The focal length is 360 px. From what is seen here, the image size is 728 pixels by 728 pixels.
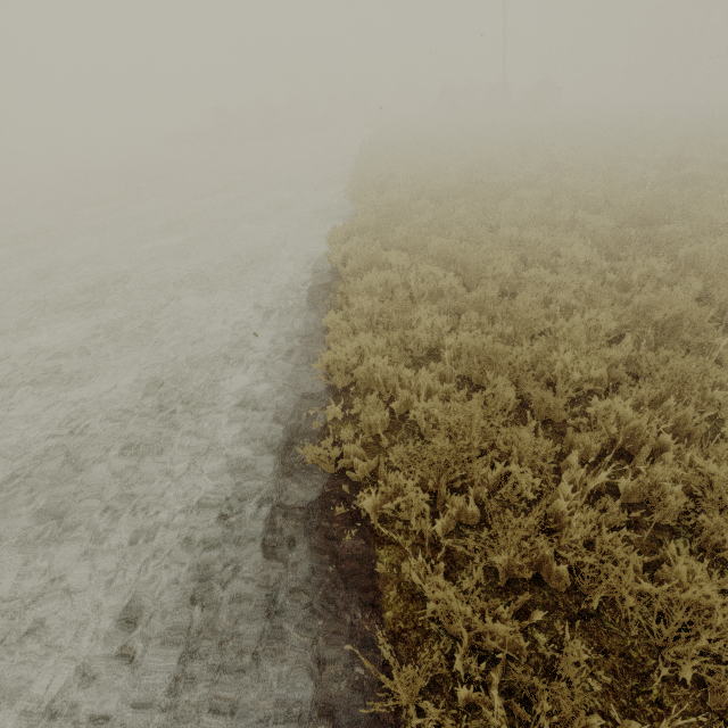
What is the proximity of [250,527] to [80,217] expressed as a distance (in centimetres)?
1619

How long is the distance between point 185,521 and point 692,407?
200 inches

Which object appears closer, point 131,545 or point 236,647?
point 236,647

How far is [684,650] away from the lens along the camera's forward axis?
229 centimetres

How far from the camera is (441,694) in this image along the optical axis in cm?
232

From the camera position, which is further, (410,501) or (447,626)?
(410,501)

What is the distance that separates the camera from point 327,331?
5.96m

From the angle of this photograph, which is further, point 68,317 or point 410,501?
point 68,317

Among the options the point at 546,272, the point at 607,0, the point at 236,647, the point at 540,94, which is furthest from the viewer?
the point at 607,0

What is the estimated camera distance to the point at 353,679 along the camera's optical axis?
244 cm

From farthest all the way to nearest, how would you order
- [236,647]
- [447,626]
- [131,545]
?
1. [131,545]
2. [236,647]
3. [447,626]

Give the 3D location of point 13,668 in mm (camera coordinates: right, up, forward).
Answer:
(-2621, -2273, 2719)

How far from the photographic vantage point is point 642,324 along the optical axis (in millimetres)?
4953

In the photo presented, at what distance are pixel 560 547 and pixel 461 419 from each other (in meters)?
1.27

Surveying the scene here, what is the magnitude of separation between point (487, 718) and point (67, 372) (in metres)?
6.70

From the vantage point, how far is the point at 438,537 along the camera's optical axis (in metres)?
3.12

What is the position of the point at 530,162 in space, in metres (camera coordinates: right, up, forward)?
(6.59, 7.99, 14.40)

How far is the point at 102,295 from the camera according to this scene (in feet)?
26.1

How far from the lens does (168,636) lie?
2.80 metres

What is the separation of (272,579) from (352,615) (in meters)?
0.73

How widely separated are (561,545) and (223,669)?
264 cm
